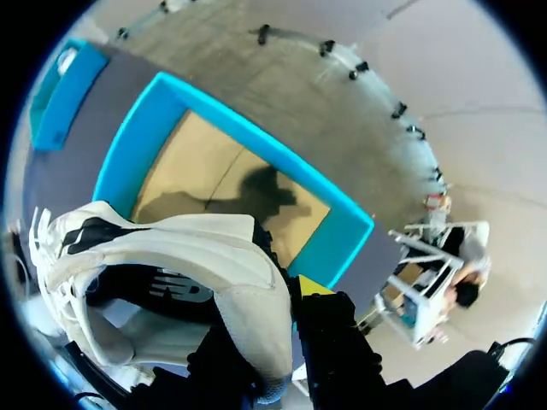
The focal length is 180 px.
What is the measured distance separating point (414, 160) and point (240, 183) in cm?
168.0

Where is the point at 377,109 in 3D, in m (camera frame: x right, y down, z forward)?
(0.746, -0.815, 1.155)

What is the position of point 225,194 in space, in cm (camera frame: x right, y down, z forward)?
(-11.1, -3.0, 32.1)

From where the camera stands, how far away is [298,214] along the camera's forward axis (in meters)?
0.356

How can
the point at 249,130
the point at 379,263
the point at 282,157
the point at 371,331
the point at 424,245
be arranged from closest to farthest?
the point at 249,130, the point at 282,157, the point at 379,263, the point at 424,245, the point at 371,331

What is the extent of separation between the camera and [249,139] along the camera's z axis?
0.233 metres

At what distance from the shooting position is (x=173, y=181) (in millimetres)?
294

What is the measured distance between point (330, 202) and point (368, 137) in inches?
46.71

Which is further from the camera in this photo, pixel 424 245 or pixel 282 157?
pixel 424 245

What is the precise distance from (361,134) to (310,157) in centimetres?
46.3

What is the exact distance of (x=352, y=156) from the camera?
1.192 metres

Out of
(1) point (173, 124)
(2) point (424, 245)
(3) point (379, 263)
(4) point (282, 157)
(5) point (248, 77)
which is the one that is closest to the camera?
(4) point (282, 157)

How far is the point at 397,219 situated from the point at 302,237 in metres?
1.416

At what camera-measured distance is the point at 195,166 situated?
298 mm

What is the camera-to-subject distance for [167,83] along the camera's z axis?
15.3 cm

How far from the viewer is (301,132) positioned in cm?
109.0

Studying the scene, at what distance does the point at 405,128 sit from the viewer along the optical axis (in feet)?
4.063

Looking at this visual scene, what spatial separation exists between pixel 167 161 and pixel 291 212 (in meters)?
0.264

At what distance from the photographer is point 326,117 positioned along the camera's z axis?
3.609ft

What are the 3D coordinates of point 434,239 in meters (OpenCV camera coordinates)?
(1.761, 0.346, 1.564)

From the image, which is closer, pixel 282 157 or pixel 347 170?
pixel 282 157

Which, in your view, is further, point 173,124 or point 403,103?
point 403,103

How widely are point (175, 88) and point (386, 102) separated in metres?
1.608
